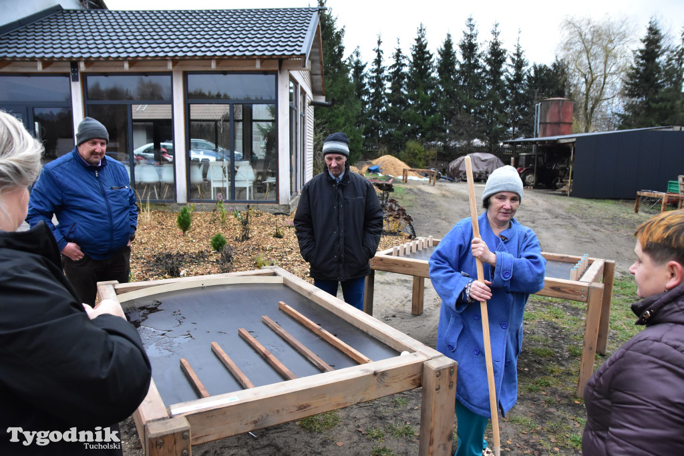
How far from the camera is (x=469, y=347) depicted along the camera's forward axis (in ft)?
7.46

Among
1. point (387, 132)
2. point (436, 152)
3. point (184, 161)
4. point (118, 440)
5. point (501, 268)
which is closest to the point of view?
point (118, 440)

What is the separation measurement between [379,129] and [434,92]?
5461mm

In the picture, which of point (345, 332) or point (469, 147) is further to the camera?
point (469, 147)

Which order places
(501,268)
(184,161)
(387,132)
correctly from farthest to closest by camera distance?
1. (387,132)
2. (184,161)
3. (501,268)

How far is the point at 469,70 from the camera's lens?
40.3 meters

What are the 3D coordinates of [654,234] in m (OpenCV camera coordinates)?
(0.86, 0.02, 1.30)

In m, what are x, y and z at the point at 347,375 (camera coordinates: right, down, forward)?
(0.02, 0.54, 1.73)

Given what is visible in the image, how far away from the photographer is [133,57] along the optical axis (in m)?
9.74

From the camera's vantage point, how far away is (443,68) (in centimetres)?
4009

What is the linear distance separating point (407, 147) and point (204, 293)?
106 feet

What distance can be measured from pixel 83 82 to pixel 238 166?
150 inches

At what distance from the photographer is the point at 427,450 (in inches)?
73.8

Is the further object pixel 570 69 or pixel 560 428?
pixel 570 69

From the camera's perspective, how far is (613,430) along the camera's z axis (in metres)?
1.21

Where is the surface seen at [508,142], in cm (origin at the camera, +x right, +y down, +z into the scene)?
(850, -436, 2417)

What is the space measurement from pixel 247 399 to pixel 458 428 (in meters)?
1.28

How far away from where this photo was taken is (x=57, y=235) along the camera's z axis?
3322 mm

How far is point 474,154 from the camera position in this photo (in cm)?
2725

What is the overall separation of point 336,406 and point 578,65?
124ft

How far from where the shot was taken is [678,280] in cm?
127

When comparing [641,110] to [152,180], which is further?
[641,110]

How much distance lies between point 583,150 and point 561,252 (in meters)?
11.1
